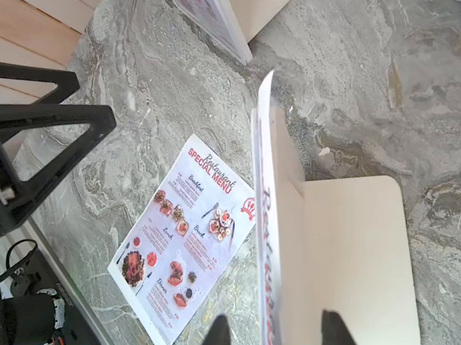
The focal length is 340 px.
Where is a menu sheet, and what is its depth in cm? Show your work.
Location: (175, 252)
Edge pixels: (133, 310), (230, 169)
Apparent size = sqrt((230 - 133)^2 + (310 - 169)^2) = 171 px
Real size ≈ 20.7 cm
Distance from the camera = focal length * real size / apparent size = 340 * 20.7 / 171 = 41.2 cm
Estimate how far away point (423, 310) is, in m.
0.299
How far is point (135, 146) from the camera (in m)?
0.484
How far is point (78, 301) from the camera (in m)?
0.470
